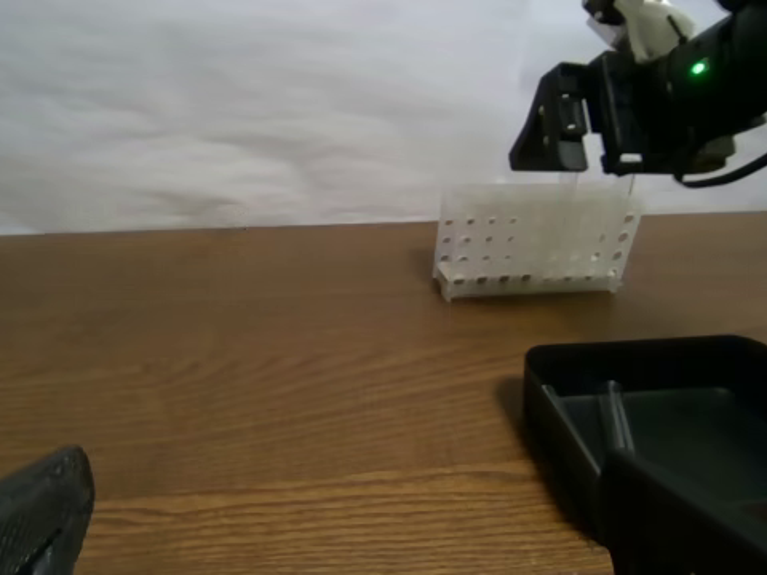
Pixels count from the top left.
the rack length: 18.8 centimeters.
grip width for the rack: 10.6 centimeters.
distance camera to the rack: 47.7 centimeters.
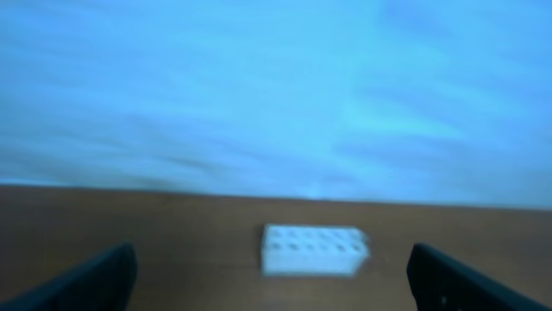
distance camera to the rack: 49.0 centimeters.
